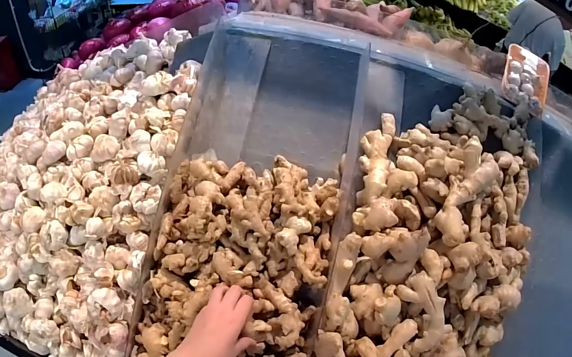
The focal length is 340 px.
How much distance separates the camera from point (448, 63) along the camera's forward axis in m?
0.728

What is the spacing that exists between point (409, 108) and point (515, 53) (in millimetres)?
410

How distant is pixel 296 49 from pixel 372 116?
210 mm

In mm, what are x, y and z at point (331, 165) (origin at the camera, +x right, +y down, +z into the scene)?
(87, -26, 649)

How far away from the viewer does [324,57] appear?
689 millimetres

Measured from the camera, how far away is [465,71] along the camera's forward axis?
72.2cm

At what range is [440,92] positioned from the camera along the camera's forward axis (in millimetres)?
675

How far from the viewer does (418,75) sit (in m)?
0.680

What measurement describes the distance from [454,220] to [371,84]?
316 millimetres

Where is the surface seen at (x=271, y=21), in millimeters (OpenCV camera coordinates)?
(-25, -365, 737)

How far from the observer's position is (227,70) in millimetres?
674

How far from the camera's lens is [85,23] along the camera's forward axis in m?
2.669

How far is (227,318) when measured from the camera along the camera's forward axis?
17.10 inches

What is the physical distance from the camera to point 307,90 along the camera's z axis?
0.680 m

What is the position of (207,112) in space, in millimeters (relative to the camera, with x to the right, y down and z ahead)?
(-149, -132, 650)

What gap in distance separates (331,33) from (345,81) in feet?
0.467
